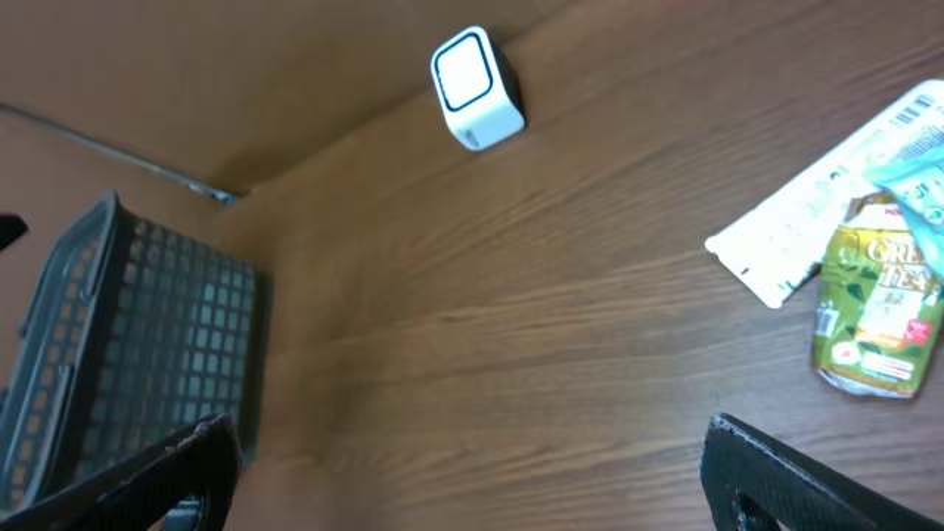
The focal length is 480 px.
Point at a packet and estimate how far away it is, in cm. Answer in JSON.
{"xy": [879, 309], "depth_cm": 31.2}
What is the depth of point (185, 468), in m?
0.078
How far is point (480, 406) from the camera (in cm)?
53.8
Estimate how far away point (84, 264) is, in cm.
75.2
